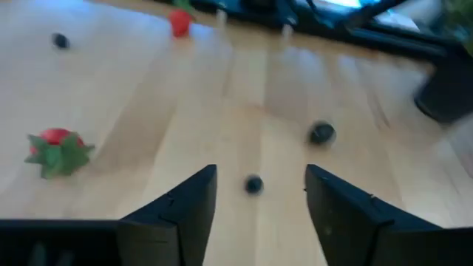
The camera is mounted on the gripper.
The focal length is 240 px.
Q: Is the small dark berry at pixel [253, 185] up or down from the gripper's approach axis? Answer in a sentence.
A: To aim directly at the small dark berry at pixel [253, 185], the end effector must shift, in its own frame, down.
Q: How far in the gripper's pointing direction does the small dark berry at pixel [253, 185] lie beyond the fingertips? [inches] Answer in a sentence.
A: For the fingertips to be even with the small dark berry at pixel [253, 185], the arm must advance 3.1 inches.
